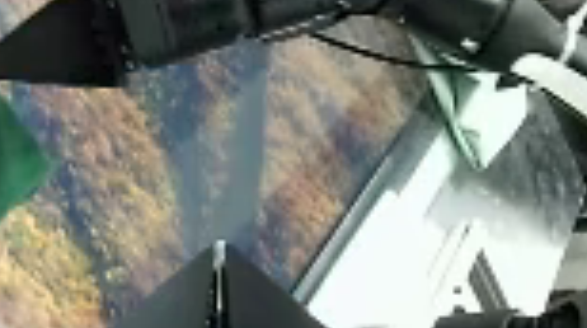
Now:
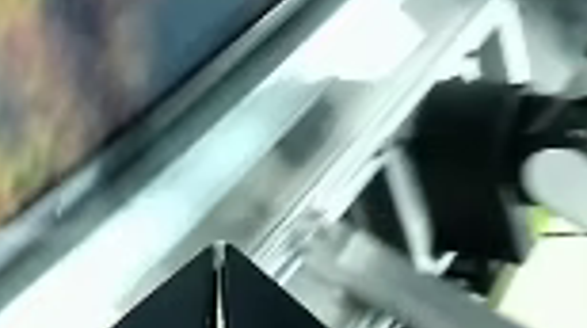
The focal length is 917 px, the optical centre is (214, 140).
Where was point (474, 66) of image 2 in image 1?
[466, 295]
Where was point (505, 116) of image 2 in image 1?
out of view
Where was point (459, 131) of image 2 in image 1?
out of view
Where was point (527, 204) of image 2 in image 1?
out of view
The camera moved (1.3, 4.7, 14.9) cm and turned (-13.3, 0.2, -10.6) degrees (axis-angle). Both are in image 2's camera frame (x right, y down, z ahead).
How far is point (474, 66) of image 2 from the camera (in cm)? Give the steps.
Match in image 1: (466, 295)
Lens distortion: small
Without the rotation = (466, 295) rotated by (13.3, -0.2, 10.6) degrees = (445, 124)
Parallax in y = 124 - 66 = 58 px
Pixels from centre = 124 - 140 = -16 px
Depth = (focal length * move down - pixels from centre * move ahead) / parallax = (917 * 4.7 - (-16) * 14.9) / 58 = (4309.9 - (-238.4)) / 58 = 4548.3 / 58 = 78.4 cm
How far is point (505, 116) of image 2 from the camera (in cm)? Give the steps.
Match in image 1: out of view, so can't triangulate
Depth ~ 64.7 cm
